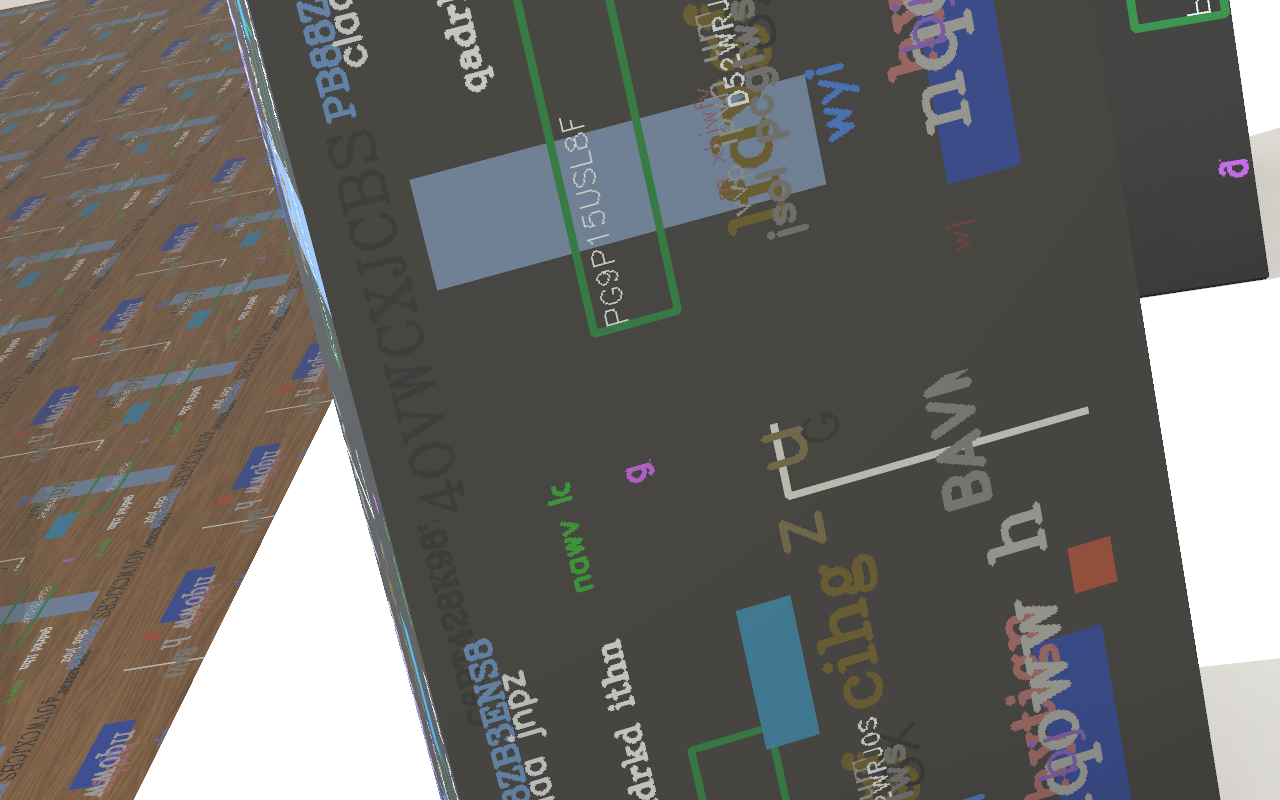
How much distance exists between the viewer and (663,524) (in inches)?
13.81

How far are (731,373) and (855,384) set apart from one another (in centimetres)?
1.6

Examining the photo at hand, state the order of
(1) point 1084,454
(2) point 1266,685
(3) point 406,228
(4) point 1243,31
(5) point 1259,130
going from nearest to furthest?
(3) point 406,228 < (1) point 1084,454 < (2) point 1266,685 < (5) point 1259,130 < (4) point 1243,31

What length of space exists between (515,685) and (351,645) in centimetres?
16.5

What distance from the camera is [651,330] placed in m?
0.343

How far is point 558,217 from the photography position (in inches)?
13.24

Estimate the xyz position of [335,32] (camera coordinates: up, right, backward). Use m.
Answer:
(0.041, -0.034, -0.324)

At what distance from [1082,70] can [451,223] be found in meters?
0.078

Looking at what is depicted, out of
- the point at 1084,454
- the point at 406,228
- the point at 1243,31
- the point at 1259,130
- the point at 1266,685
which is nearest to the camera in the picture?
the point at 406,228

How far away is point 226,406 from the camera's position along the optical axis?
2896mm

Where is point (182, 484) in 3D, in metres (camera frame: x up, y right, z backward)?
(-0.080, -0.432, -2.709)

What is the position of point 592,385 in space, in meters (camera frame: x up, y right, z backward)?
(0.002, -0.006, -0.343)

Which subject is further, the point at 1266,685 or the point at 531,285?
the point at 1266,685

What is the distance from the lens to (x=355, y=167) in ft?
1.080

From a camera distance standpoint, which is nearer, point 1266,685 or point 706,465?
point 706,465

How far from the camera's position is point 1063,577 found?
365 millimetres

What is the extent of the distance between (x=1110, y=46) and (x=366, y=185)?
0.277m

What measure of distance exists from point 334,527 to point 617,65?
0.825ft

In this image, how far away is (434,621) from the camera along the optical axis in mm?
348

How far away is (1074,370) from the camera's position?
357mm

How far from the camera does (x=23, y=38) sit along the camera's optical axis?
16.393ft

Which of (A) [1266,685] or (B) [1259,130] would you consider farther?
(B) [1259,130]

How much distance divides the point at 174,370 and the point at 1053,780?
2.727m
